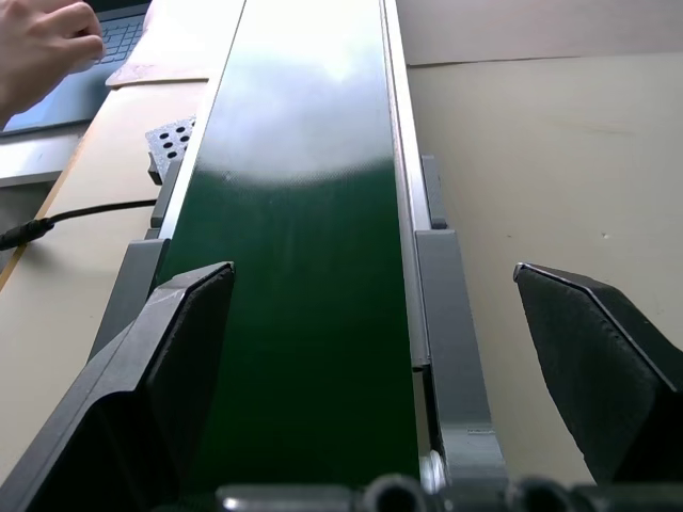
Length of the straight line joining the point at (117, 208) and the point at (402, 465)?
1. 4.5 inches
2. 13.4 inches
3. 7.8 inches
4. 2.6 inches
3
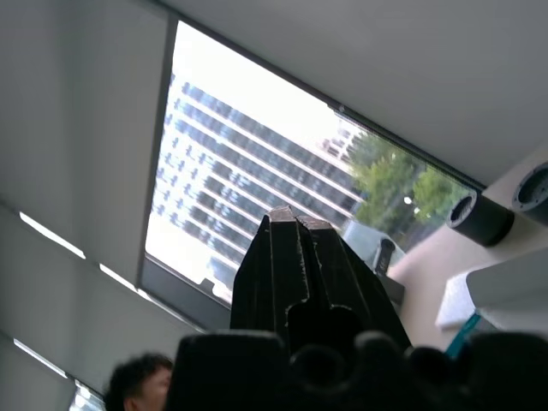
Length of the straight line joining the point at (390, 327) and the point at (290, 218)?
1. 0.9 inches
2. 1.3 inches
2
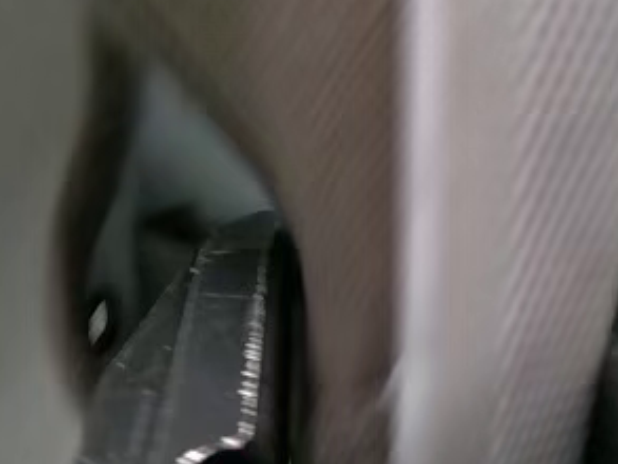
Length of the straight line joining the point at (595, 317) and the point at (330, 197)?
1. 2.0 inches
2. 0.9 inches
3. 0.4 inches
2
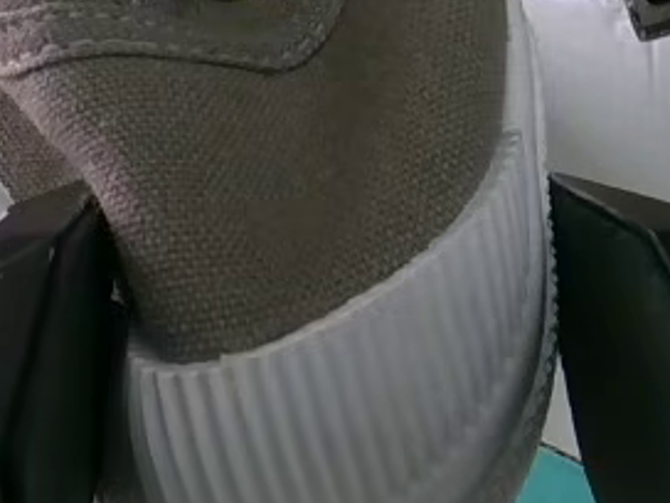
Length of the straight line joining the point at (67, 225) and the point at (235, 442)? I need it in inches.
0.9 inches
